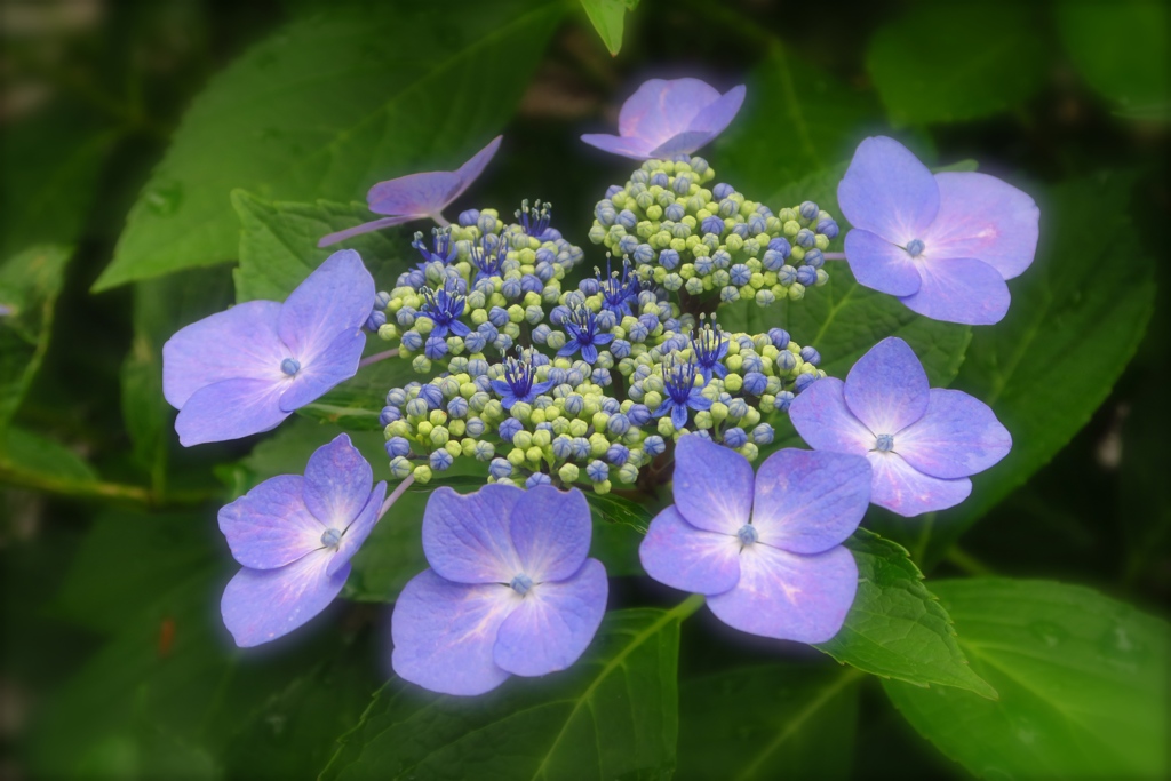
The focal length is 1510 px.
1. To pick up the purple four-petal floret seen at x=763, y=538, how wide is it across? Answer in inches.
approximately 1.3 inches
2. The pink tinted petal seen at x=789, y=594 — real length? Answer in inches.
approximately 1.0 inches
